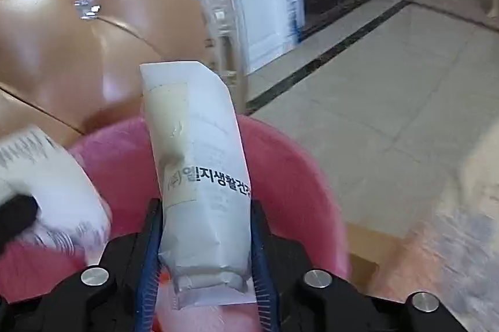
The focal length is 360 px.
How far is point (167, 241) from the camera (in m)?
0.10
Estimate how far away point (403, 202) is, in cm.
105.8
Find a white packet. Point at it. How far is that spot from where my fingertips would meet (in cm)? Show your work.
Where the fingertips would meet: pixel (205, 222), depth ≈ 12.9 cm
White packet: pixel (204, 181), depth ≈ 10.5 cm
Forward = object depth - fingertip depth = 10.5 - 12.9 = -2.4 cm
Right of the fingertips ≈ -0.1 cm
Down from the fingertips ≈ -2.0 cm
Total distance = √(forward² + right² + down²) = √((-2.4)² + (-0.1)² + (-2.0)²) = 3.1 cm
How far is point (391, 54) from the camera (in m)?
1.76
